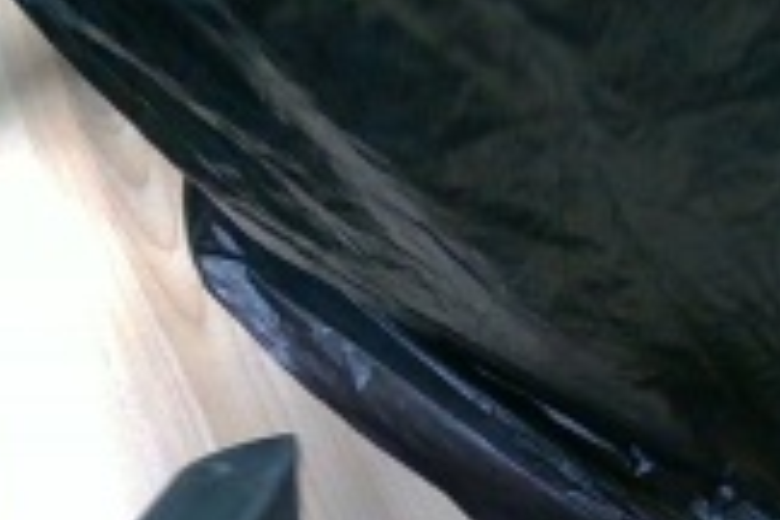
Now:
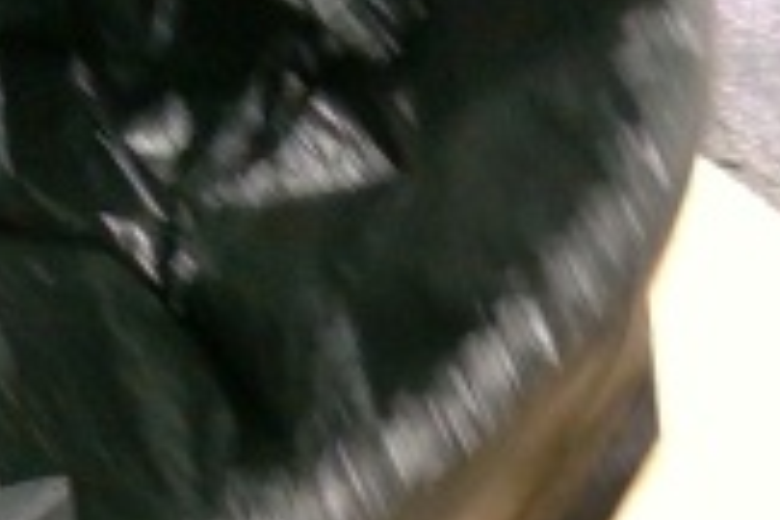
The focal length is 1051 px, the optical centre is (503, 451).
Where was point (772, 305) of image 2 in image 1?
out of view
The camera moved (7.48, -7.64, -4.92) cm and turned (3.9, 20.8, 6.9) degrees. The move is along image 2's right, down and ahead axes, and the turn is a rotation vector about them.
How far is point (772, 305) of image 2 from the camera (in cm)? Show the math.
Match in image 1: out of view, so can't triangulate
Depth ~ 49.2 cm
